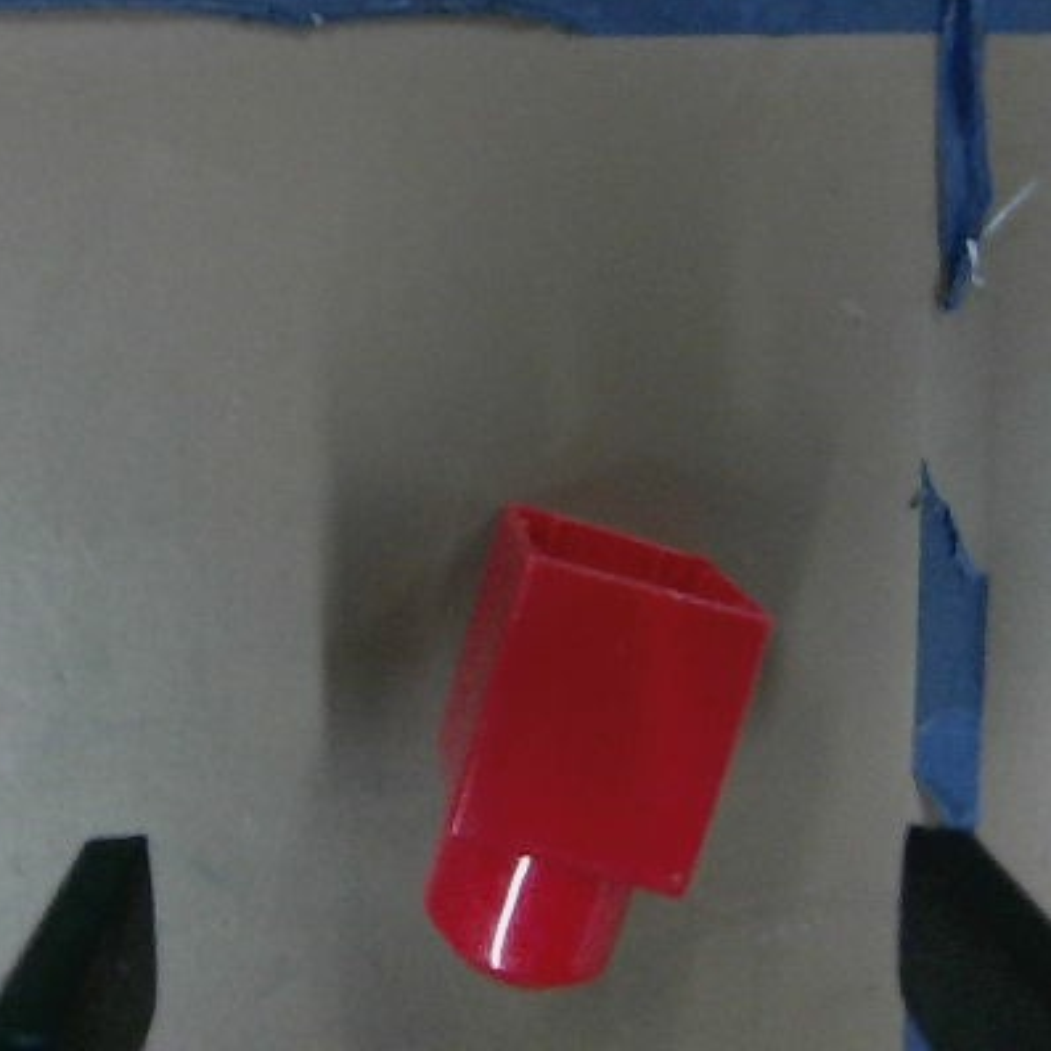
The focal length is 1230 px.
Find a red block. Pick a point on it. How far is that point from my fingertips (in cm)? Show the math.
Where the fingertips would meet: pixel (519, 859), depth ≈ 16.0 cm
Red block: pixel (610, 665), depth ≈ 14.6 cm
Forward = object depth − fingertip depth = 14.6 − 16.0 = -1.4 cm
Right of the fingertips ≈ 1.0 cm
Down from the fingertips ≈ -2.8 cm
Straight-line distance = √(forward² + right² + down²) = √((-1.4)² + 1.0² + (-2.8)²) = 3.3 cm
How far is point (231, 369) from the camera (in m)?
0.173
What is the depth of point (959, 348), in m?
0.175
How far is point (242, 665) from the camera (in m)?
0.178
